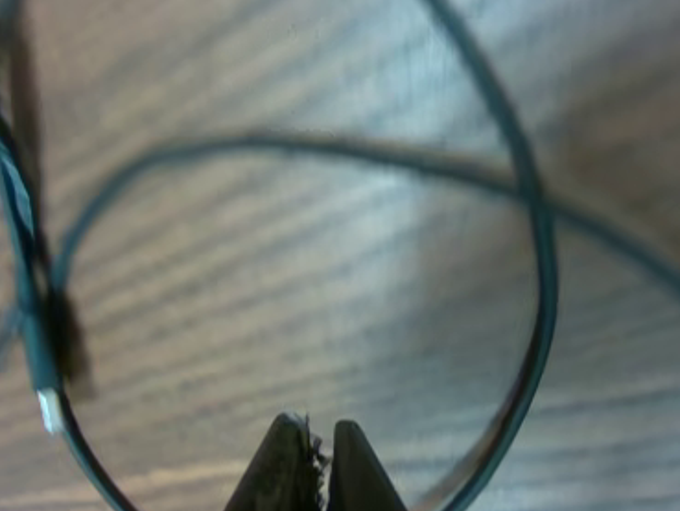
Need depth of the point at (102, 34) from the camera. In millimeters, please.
156 millimeters
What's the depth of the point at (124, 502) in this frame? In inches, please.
8 inches
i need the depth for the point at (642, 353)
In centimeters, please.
14 centimeters
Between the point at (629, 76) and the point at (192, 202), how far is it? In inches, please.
4 inches
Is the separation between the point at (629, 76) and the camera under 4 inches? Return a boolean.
False
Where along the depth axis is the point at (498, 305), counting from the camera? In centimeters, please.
15 centimeters
